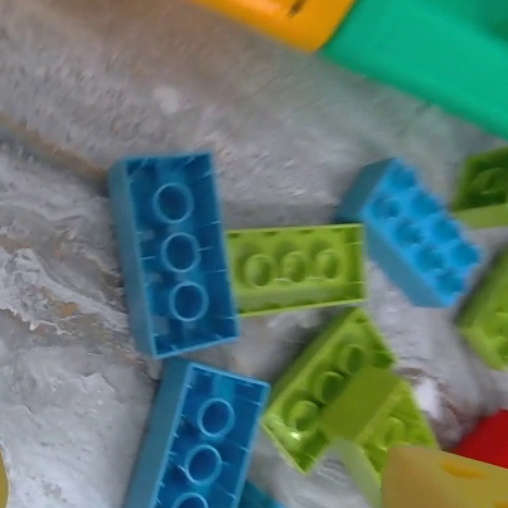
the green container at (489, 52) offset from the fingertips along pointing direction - 13.6 cm
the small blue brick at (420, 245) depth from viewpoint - 20.1 cm
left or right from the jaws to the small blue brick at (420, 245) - Right
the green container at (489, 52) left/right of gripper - Right
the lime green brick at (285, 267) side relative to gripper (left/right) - Right
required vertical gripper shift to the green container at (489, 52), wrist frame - Up by 7.2 cm
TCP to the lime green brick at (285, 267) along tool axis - 10.4 cm
